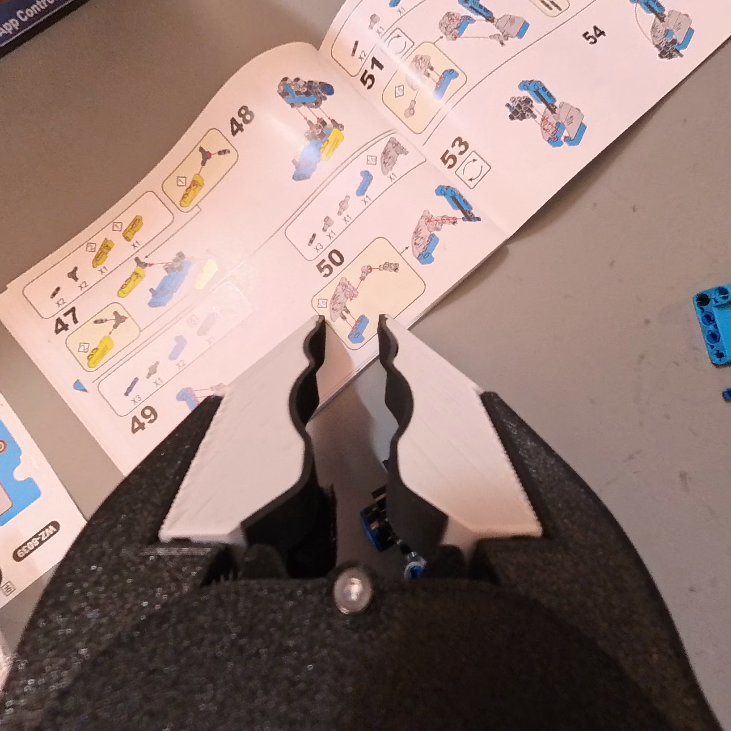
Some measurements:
Operator: Estimate, in the real 3D scene, the distance from the spot at pixel 605,300 to the spot at pixel 583,325. Measure in centimetres.
Robot: 1.5 centimeters
Operator: How far is it from the spot at pixel 482,146 over to the spot at pixel 119,260? Measure in centimetres.
Robot: 16.5 centimeters
Operator: camera to the spot at pixel 605,300 distance pls
Measure in centimetres.
Robot: 15.9 centimeters
Operator: How far off is the spot at pixel 88,454 from whoever took this picture? Measure in centimetres.
Robot: 14.8 centimeters
Operator: Please report the distance between the lens and the spot at pixel 119,260. Measure in centimetres.
Robot: 15.5 centimeters
